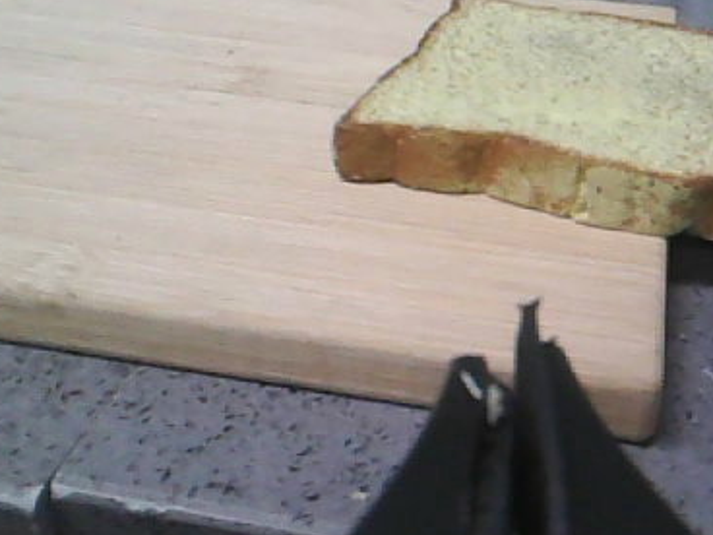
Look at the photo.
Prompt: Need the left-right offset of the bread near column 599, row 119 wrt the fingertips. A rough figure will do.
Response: Probably 3 centimetres to the right.

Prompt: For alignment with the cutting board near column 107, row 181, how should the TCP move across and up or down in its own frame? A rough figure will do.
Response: Go 11 centimetres to the left and 3 centimetres down.

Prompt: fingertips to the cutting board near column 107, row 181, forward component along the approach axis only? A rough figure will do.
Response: 15 centimetres from the fingertips.

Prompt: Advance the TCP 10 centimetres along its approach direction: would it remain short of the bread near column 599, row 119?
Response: Yes.

